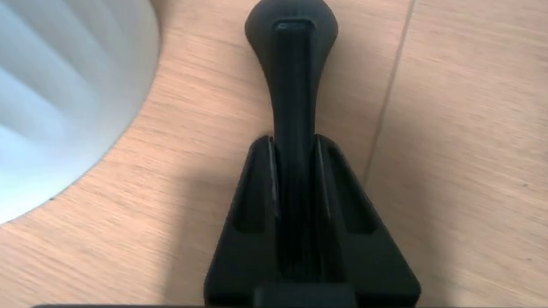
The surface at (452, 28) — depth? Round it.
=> 0.17 m
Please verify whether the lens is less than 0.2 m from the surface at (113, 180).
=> yes
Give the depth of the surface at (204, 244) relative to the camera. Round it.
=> 0.13 m
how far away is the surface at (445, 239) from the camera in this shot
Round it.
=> 0.13 m
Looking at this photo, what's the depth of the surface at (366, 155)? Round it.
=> 0.14 m
